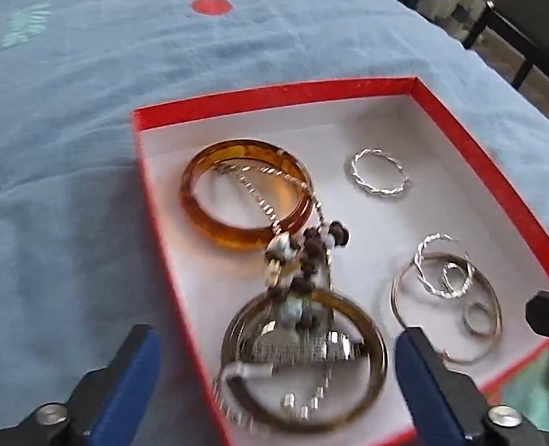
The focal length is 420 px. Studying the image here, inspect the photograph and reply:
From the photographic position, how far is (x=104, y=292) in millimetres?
187

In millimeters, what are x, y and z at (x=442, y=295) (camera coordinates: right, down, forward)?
(95, 41, 218)

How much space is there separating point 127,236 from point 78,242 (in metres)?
0.027

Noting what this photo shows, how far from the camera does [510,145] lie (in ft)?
1.025

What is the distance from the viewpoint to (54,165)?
0.229m

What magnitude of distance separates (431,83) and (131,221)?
0.949ft

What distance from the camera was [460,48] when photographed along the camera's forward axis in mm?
459

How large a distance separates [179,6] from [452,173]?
32.5 cm

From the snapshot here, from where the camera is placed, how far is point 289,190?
24.8 centimetres

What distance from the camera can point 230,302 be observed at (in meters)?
0.201

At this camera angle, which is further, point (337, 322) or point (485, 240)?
point (485, 240)

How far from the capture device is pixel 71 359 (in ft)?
0.538

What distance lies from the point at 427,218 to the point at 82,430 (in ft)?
0.767

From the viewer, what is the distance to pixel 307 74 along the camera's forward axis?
32.6cm

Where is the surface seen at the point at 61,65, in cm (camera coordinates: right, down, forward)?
(-18.0, -13.3, 29.9)

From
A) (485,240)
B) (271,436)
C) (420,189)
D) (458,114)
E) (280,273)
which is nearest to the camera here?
(271,436)

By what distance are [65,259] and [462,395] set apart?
0.618 ft

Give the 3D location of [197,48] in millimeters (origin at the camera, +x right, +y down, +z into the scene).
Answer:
(-68, -152, 337)

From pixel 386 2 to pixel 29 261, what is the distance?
0.547 m

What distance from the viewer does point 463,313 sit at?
214 mm

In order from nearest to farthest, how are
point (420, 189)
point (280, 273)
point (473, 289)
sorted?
point (280, 273) < point (473, 289) < point (420, 189)

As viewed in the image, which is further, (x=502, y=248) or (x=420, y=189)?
(x=420, y=189)

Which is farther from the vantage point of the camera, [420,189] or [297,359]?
[420,189]
